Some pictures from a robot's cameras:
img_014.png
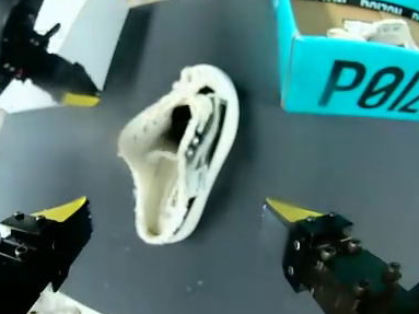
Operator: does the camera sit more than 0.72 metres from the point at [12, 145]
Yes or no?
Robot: no
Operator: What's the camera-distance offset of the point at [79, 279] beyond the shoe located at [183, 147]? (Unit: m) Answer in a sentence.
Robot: With the shoe located at [183, 147] set to zero depth, the point at [79, 279] sits at 0.080 metres.
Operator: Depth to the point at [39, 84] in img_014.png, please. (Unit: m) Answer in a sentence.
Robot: In camera coordinates, the point at [39, 84] in img_014.png has a depth of 0.179 metres.
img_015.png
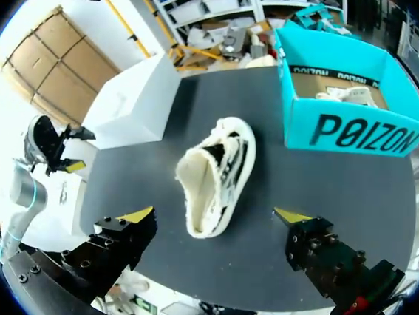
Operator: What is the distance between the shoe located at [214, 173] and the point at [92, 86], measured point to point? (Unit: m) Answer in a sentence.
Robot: A straight line from the shoe located at [214, 173] to the point at [92, 86] would be 1.475 metres long.
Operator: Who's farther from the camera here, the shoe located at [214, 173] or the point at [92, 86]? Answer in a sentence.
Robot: Ranking the shoe located at [214, 173] and the point at [92, 86] by depth, the farther comes out as the point at [92, 86].
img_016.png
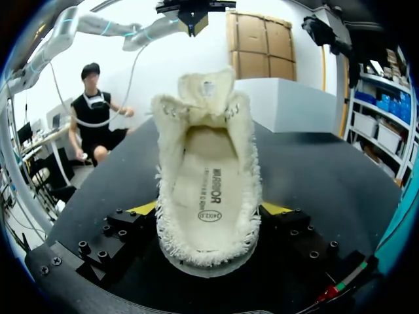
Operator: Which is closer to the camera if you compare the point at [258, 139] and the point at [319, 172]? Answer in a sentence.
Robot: In the comparison between the point at [258, 139] and the point at [319, 172], the closer to the camera is the point at [319, 172].
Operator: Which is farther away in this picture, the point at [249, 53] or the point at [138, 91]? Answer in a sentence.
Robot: Depth comparison of the point at [249, 53] and the point at [138, 91]: the farther is the point at [138, 91].
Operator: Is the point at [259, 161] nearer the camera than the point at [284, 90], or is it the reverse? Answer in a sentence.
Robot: Between the point at [259, 161] and the point at [284, 90], the lens is nearest to the point at [259, 161].
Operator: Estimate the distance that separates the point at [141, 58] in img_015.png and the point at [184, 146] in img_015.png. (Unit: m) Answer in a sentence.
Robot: In the real scene, the point at [141, 58] in img_015.png and the point at [184, 146] in img_015.png are separated by 1.815 metres, point to point.
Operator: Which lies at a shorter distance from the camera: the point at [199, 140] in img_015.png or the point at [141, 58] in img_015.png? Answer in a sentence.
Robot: Between the point at [199, 140] in img_015.png and the point at [141, 58] in img_015.png, the one closer to the camera is the point at [199, 140] in img_015.png.
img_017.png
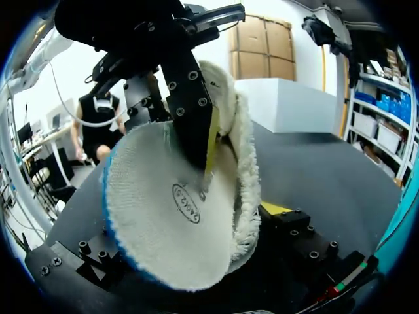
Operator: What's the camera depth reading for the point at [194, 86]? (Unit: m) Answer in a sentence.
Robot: Relative to the camera, the point at [194, 86] sits at a depth of 0.070 metres.
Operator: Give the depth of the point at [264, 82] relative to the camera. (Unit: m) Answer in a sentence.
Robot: The distance between the lens and the point at [264, 82] is 0.328 metres.
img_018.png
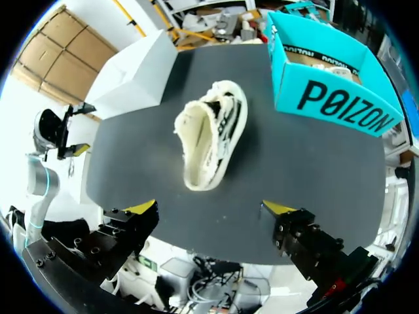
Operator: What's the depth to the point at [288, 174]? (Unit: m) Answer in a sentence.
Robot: The point at [288, 174] has a depth from the camera of 0.261 metres.
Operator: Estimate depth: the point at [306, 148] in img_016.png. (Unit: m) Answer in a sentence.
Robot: The picture puts the point at [306, 148] in img_016.png at a depth of 0.246 metres.
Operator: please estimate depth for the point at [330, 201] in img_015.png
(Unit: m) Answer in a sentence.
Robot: Relative to the camera, the point at [330, 201] in img_015.png sits at a depth of 0.237 metres.
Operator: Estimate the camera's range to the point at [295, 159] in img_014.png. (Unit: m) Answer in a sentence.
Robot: From the lens, the point at [295, 159] in img_014.png is about 0.312 metres away.
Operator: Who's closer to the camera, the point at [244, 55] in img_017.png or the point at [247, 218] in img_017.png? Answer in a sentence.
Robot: When the point at [244, 55] in img_017.png and the point at [247, 218] in img_017.png are compared by distance to the camera, the closer is the point at [247, 218] in img_017.png.
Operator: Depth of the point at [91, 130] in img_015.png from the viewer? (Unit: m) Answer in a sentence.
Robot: The distance between the lens and the point at [91, 130] in img_015.png is 0.424 metres.
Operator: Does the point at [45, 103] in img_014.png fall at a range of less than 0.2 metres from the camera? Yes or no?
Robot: no
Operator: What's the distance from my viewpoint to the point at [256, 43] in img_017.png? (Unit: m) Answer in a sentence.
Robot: The range from the camera to the point at [256, 43] in img_017.png is 1.052 metres.
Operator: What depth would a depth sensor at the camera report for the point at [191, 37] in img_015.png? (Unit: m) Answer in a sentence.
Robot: The distance between the lens and the point at [191, 37] in img_015.png is 1.901 metres.
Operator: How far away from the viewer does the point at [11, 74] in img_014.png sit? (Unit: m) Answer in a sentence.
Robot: Seen from the camera, the point at [11, 74] in img_014.png lies at a depth of 0.148 metres.
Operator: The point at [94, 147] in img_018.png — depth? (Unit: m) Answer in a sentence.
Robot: The range from the camera to the point at [94, 147] in img_018.png is 0.496 metres.
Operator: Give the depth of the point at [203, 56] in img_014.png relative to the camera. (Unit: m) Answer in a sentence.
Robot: Relative to the camera, the point at [203, 56] in img_014.png sits at a depth of 0.394 metres.
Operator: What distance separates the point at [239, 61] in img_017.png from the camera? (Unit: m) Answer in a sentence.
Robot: The distance between the camera and the point at [239, 61] in img_017.png comes out to 1.148 metres.
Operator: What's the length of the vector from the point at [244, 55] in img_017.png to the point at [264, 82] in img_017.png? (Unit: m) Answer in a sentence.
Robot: Taking depth into account, the point at [244, 55] in img_017.png and the point at [264, 82] in img_017.png are 1.153 metres apart.
